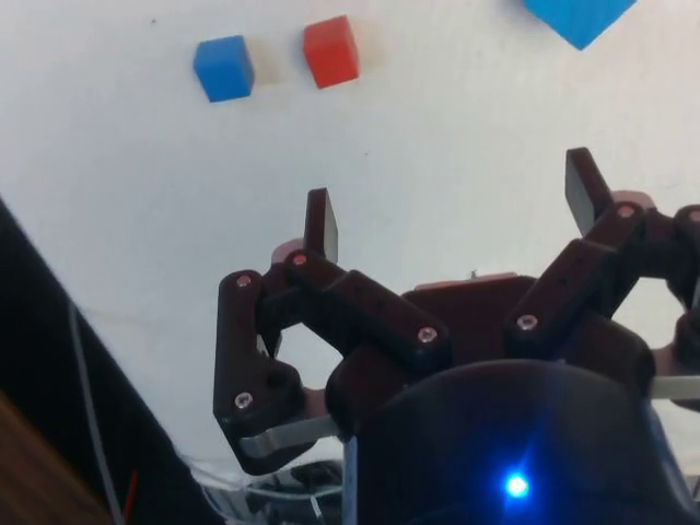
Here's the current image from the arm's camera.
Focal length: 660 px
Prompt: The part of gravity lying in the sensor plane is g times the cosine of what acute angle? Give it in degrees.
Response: 45°

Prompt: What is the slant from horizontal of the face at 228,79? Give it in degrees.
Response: 5°

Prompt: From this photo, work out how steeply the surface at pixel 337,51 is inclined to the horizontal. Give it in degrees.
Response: 2°

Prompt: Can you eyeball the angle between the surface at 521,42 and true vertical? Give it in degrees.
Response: 90°

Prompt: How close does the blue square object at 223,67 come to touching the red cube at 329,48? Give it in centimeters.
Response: 3.9 centimeters

